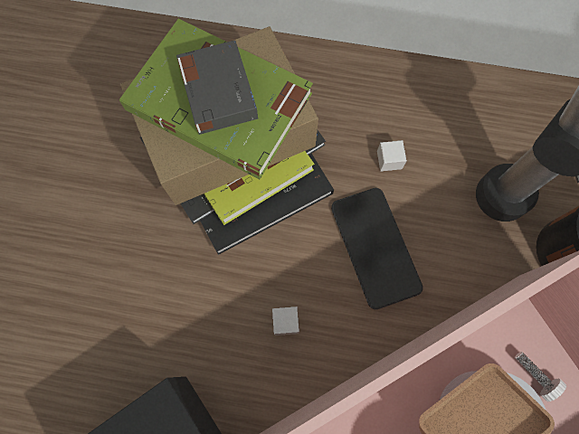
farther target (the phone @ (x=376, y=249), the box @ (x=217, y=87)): The phone
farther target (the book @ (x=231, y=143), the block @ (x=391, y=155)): The block
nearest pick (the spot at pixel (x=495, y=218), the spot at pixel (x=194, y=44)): The spot at pixel (x=194, y=44)
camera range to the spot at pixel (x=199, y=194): 24.0 inches
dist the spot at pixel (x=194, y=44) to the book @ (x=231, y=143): 5.0 inches
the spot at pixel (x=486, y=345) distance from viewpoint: 23.8 inches
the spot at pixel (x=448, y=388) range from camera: 22.8 inches
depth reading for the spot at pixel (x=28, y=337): 24.1 inches
